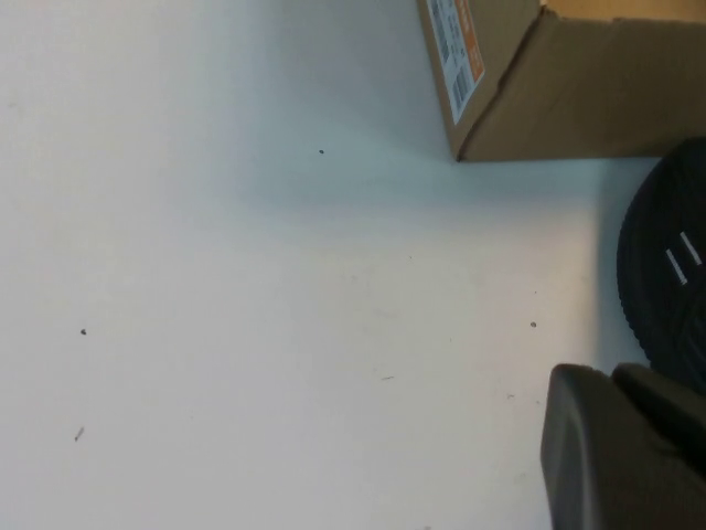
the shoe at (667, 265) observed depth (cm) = 38.0
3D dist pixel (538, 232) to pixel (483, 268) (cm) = 4.6
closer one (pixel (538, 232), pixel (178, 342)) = pixel (178, 342)
